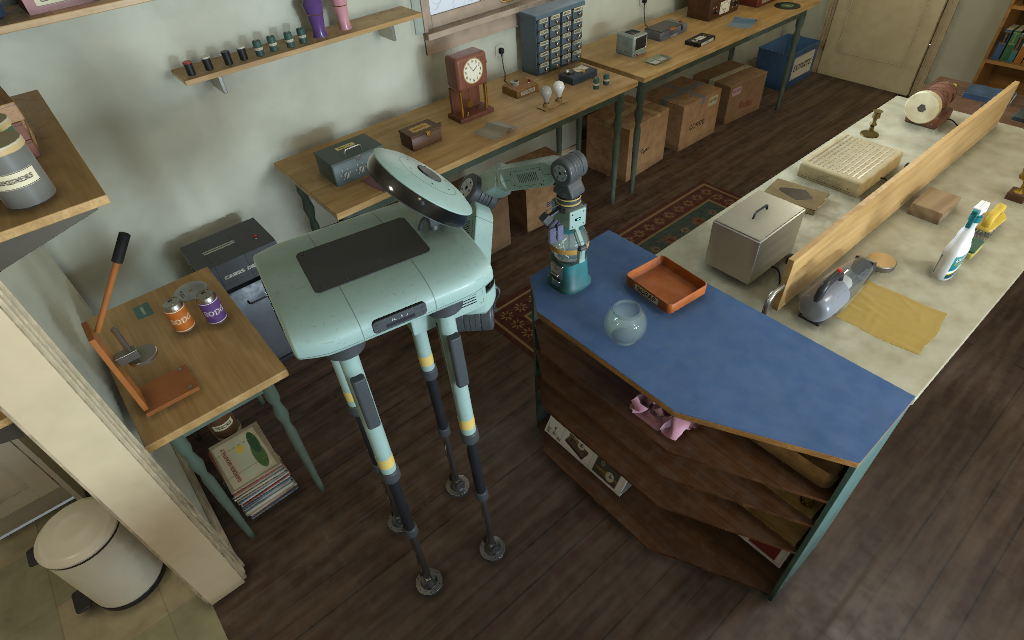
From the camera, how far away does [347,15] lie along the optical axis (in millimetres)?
2555

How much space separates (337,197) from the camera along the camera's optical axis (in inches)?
98.51

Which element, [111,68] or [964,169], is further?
[964,169]

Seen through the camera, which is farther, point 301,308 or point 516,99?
point 516,99

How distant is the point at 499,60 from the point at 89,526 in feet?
9.65

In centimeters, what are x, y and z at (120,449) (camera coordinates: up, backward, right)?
(-34.0, -151.9, -102.9)

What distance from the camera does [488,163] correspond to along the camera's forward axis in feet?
12.17

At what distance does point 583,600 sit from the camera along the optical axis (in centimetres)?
199.8

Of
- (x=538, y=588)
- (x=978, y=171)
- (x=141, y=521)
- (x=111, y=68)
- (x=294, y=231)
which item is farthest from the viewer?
(x=294, y=231)

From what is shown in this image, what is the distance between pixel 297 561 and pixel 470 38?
105.92 inches

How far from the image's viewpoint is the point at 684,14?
404.6 cm

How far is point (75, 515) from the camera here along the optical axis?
191.2 centimetres

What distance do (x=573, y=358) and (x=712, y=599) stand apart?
956 mm

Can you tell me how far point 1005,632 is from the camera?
185.4 centimetres

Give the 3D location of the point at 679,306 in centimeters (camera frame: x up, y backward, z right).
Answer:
(4.2, -178.6, 51.8)

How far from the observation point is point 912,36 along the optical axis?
4.47 metres

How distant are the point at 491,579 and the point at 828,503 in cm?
114.8

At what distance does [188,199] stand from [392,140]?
0.97 m

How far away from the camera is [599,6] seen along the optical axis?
3659 millimetres

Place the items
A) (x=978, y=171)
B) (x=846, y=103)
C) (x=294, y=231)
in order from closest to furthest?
1. (x=978, y=171)
2. (x=294, y=231)
3. (x=846, y=103)

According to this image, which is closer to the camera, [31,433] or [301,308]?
[301,308]

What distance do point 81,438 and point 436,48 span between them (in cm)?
245.1

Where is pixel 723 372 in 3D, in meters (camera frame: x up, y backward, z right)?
(-0.146, -1.603, 0.587)
